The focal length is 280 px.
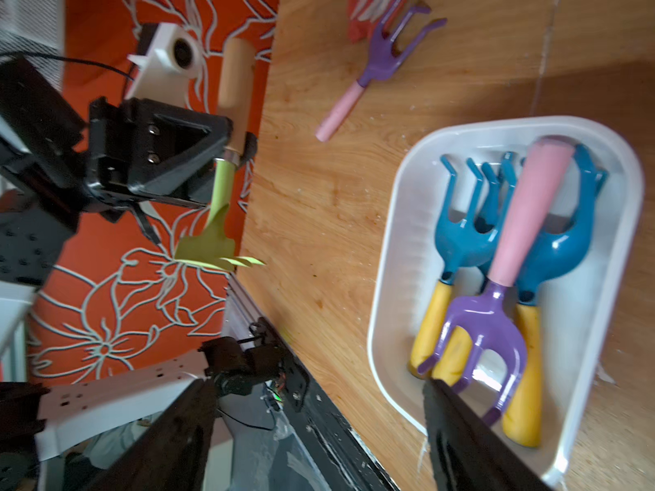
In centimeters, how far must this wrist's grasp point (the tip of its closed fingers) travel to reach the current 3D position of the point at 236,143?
17.7

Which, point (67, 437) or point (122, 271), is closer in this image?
point (67, 437)

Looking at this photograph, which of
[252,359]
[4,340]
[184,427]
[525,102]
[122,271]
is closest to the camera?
[184,427]

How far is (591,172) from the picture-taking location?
0.20m

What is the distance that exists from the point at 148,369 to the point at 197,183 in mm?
315

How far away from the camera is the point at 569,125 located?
0.17 m

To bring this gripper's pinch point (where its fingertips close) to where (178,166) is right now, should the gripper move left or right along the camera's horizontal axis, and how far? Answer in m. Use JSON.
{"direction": "left", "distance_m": 0.106}

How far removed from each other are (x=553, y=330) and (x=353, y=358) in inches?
9.63

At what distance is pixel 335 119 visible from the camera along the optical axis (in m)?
0.42

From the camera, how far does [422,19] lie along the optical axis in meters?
0.33

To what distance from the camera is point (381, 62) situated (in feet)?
1.15

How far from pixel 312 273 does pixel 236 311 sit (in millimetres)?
350

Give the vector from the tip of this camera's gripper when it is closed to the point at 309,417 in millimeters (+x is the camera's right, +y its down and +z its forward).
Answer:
(-30, 226, 383)

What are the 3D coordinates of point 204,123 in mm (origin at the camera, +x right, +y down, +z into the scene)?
(-89, -82, 196)

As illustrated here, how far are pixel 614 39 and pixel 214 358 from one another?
568mm

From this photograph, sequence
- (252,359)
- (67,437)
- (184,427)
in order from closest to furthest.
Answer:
(184,427)
(67,437)
(252,359)

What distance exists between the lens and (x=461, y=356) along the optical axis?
26.0 cm

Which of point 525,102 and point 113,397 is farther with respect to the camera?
point 113,397

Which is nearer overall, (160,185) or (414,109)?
(160,185)

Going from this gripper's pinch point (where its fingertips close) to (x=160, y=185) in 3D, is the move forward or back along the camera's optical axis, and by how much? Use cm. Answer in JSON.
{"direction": "forward", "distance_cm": 10.5}

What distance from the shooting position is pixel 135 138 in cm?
19.9

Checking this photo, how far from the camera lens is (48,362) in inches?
23.18

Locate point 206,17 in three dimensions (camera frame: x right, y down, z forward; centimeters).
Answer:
(-25.6, -45.0, 56.8)

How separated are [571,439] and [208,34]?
0.78 metres

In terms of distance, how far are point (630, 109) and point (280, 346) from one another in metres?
0.55

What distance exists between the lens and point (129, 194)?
0.21 meters

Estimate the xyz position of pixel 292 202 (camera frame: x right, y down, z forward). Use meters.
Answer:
(-0.068, -0.080, 0.537)
